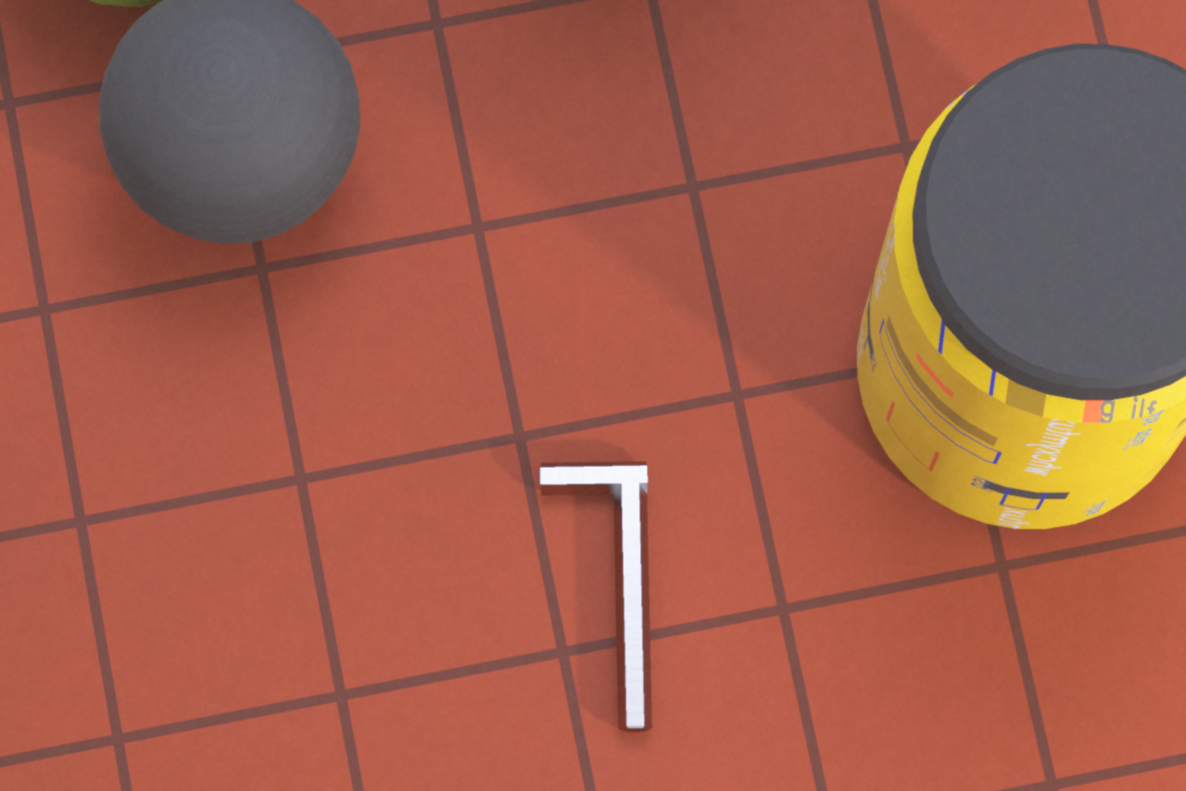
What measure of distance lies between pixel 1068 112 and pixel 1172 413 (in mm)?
75

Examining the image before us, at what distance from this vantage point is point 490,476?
3.270ft

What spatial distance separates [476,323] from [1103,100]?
20.5 cm

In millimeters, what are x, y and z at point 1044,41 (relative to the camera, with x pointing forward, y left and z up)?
(1026, -121, 95)

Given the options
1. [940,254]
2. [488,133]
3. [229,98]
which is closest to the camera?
[940,254]

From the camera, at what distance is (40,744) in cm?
97.9

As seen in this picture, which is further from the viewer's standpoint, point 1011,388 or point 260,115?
point 260,115

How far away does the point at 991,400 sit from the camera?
0.879 m

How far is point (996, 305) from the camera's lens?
860 millimetres

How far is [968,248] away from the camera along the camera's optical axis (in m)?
0.863

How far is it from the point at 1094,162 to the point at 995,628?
165mm

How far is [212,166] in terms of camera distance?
955 millimetres

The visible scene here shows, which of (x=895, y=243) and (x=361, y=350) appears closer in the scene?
(x=895, y=243)

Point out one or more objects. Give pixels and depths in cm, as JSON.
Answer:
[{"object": "jar", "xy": [1037, 291], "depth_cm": 86.1}]

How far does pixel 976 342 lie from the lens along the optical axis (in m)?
0.861

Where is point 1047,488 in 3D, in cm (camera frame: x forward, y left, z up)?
(94.2, -11.1, -2.3)

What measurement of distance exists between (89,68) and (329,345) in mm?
100

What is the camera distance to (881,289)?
3.022 feet
